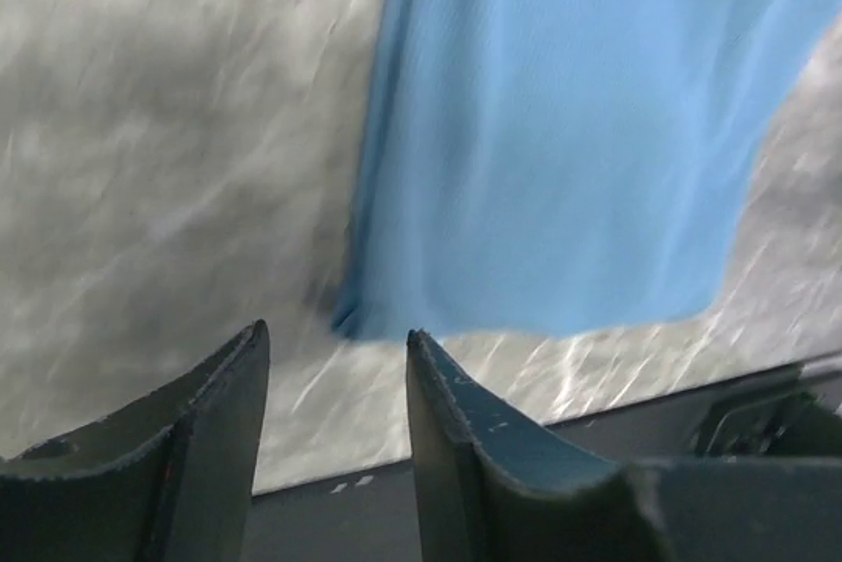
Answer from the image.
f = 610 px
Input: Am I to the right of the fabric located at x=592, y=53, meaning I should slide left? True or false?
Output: false
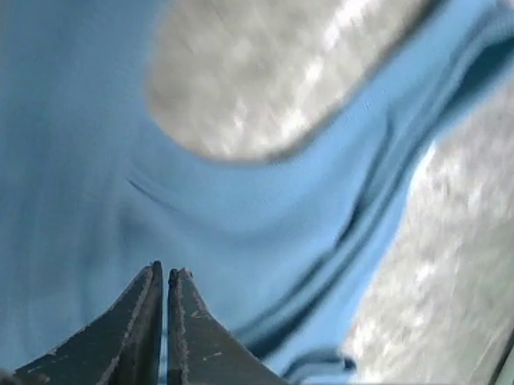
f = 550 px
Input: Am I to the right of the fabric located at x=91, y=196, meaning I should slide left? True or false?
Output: true
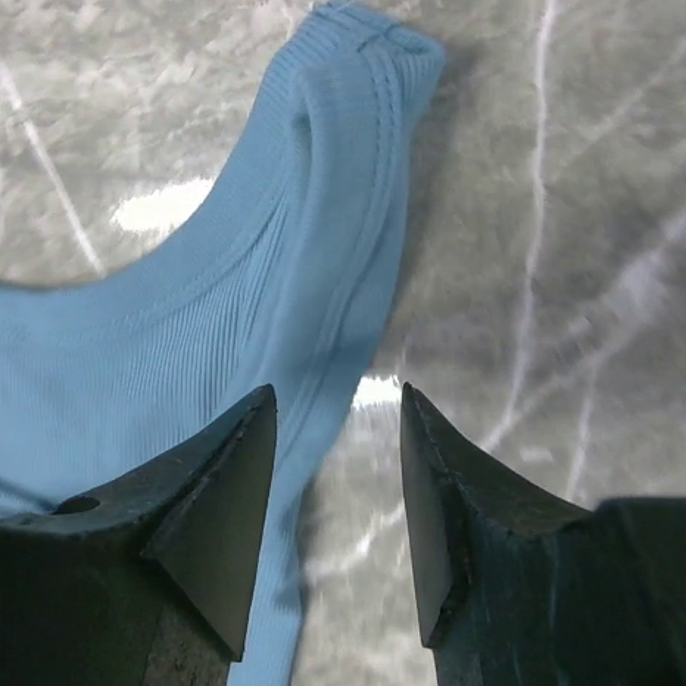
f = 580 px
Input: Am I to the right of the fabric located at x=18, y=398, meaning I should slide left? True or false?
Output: true
